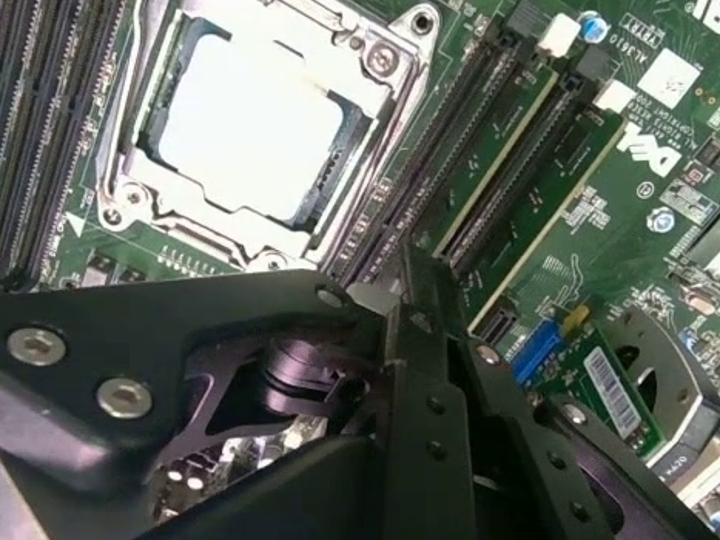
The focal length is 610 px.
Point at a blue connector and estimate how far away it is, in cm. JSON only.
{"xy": [541, 341], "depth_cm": 20.3}
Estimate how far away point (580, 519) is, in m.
0.088
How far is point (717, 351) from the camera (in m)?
0.211
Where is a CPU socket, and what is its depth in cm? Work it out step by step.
Location: (278, 94)
Endpoints: (142, 80), (387, 152)
Span in the image = √((387 - 142)² + (152 - 80)²) = 255 px
True span ≈ 7.0 cm
Distance from the camera = focal length · true span / span in the image = 610 · 7.0 / 255 = 16.7 cm
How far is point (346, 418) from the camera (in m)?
0.118
